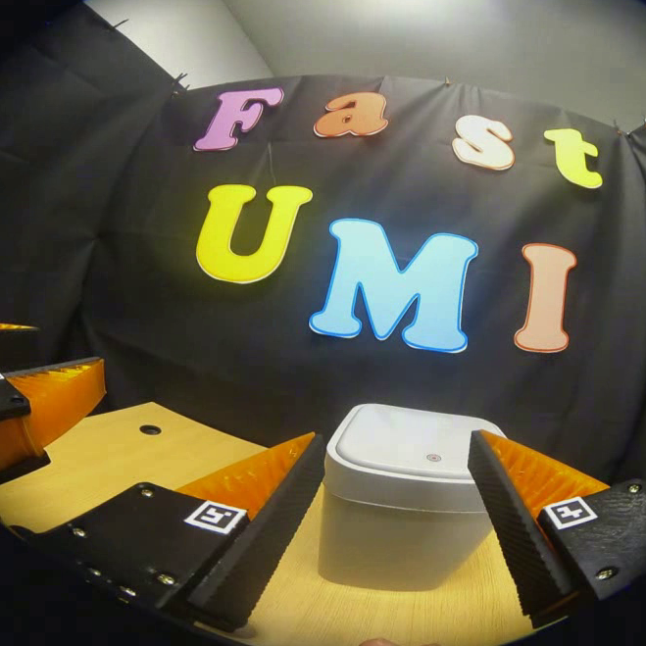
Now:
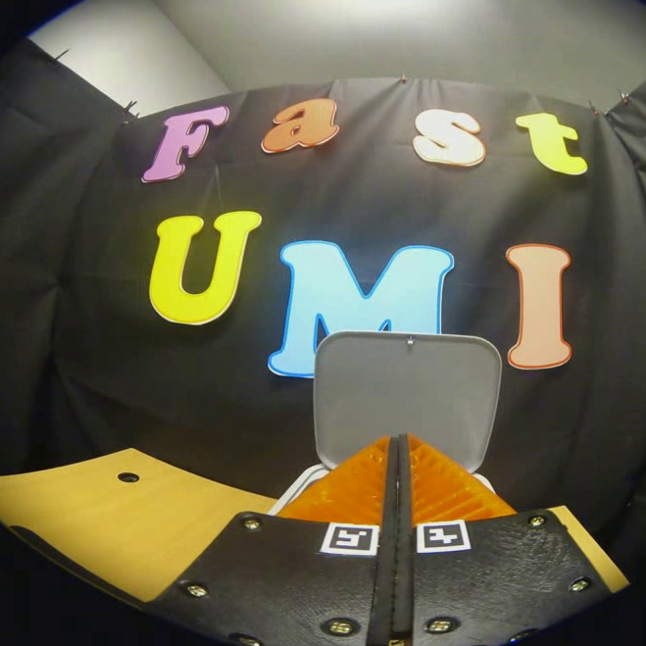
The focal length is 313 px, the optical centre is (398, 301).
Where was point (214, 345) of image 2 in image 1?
[255, 303]
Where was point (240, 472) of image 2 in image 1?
[261, 426]
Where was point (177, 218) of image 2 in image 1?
[229, 186]
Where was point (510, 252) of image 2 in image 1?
[525, 248]
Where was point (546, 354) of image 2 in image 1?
[547, 340]
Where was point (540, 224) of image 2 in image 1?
[555, 228]
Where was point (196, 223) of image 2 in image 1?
[248, 192]
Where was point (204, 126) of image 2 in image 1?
[258, 105]
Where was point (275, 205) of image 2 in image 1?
[325, 184]
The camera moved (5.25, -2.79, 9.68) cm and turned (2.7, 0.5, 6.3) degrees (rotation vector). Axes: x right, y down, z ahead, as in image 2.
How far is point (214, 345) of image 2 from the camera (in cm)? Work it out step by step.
In image 1: (255, 303)
Lens distortion: too large to triangulate
Depth ≈ 55.6 cm
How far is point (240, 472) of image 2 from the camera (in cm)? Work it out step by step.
In image 1: (261, 426)
Lens distortion: too large to triangulate
Depth ≈ 51.9 cm
